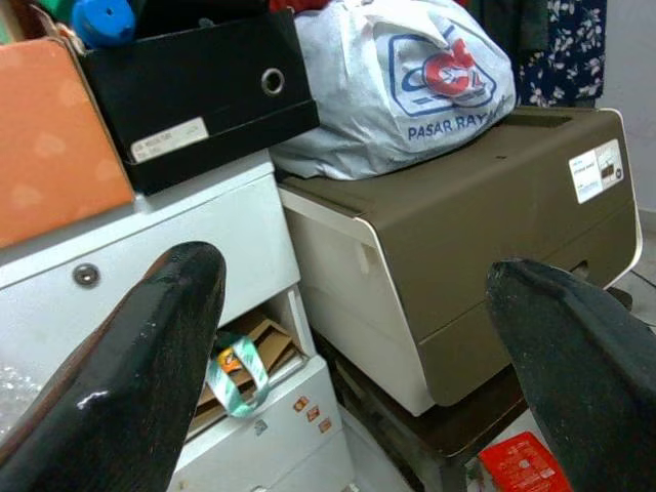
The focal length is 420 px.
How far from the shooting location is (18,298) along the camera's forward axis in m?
0.357

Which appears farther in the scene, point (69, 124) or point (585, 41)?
point (585, 41)

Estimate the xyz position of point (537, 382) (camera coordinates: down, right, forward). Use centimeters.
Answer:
(2.6, 4.0, 8.1)

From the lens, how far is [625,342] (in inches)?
2.46

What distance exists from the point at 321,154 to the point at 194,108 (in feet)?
0.575

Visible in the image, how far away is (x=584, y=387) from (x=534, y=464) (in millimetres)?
804

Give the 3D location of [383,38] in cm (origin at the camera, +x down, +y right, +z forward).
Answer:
(-23.2, 6.0, 46.3)

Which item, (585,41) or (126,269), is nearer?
(126,269)

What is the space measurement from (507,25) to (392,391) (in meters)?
0.883

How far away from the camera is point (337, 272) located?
441 millimetres

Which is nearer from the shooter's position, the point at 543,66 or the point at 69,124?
the point at 69,124

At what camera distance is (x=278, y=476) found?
611 mm

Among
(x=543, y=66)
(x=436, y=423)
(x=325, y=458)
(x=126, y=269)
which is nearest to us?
(x=126, y=269)

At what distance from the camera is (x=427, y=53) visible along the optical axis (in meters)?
0.471

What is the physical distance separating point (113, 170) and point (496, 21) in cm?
93.2

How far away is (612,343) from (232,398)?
19.45 inches

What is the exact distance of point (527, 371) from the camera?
0.084 m

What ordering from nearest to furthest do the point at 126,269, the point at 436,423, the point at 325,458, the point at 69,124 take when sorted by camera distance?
the point at 69,124 < the point at 126,269 < the point at 436,423 < the point at 325,458

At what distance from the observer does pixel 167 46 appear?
0.343m

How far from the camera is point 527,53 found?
3.186 ft

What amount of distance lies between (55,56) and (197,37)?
0.107 meters

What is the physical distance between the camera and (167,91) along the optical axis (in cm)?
35.7

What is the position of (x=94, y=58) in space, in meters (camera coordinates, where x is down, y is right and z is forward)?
(-0.144, -0.180, 0.319)
